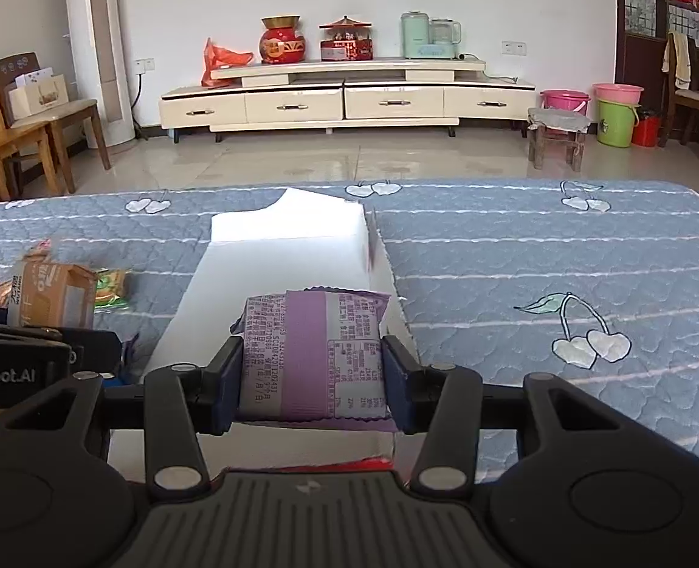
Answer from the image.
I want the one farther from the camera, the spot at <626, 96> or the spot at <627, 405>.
It's the spot at <626, 96>.
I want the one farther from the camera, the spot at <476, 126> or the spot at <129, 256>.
It's the spot at <476, 126>.
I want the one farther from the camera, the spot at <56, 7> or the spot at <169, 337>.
It's the spot at <56, 7>.
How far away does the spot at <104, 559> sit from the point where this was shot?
Somewhere near 4.1cm.
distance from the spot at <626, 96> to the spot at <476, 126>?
About 93.9cm apart.
